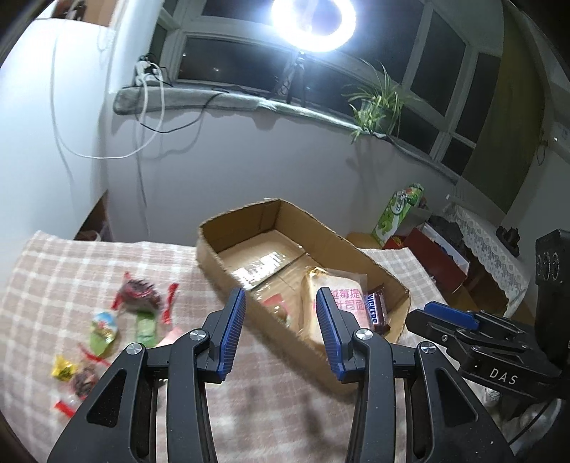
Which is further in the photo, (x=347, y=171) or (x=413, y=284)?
(x=347, y=171)

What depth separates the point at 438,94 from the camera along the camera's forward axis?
1.24m

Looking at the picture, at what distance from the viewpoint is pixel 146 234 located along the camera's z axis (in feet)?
2.29

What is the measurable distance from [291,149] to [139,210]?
0.55m

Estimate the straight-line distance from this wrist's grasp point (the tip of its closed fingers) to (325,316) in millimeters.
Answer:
42

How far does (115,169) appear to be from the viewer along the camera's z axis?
0.52 m

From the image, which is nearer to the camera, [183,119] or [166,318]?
[166,318]

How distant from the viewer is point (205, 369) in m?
0.06

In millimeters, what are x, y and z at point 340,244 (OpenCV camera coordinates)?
(89, 11, 320)

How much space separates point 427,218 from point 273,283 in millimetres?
906

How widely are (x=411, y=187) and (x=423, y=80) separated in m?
1.26

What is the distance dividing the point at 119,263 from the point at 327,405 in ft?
1.02

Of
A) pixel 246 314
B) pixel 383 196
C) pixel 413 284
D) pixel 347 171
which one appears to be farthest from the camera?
pixel 383 196

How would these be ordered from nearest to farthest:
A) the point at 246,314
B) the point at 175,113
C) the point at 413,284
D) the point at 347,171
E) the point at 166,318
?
the point at 166,318, the point at 246,314, the point at 413,284, the point at 175,113, the point at 347,171

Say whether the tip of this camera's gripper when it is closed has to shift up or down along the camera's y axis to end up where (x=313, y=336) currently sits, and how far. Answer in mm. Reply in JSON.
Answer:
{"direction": "down", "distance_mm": 68}

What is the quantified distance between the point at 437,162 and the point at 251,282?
2.24 m

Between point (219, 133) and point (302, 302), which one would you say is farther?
point (219, 133)

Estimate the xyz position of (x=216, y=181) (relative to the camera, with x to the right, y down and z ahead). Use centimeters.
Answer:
(-20.2, -17.3, 65.3)

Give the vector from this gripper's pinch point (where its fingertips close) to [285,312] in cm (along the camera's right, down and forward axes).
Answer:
(0.6, 5.5, 11.9)

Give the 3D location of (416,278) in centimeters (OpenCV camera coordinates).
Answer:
(28.7, 8.8, 39.7)

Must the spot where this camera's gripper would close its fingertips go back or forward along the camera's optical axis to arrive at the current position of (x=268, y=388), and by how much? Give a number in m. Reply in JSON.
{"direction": "forward", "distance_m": 0.055}

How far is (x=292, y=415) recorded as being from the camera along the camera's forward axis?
16.5 cm

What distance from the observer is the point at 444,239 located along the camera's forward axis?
0.79m

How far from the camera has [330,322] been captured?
0.09 m

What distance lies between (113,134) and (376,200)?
1008mm

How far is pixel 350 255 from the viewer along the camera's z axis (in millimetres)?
315

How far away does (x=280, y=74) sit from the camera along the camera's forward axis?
3.578ft
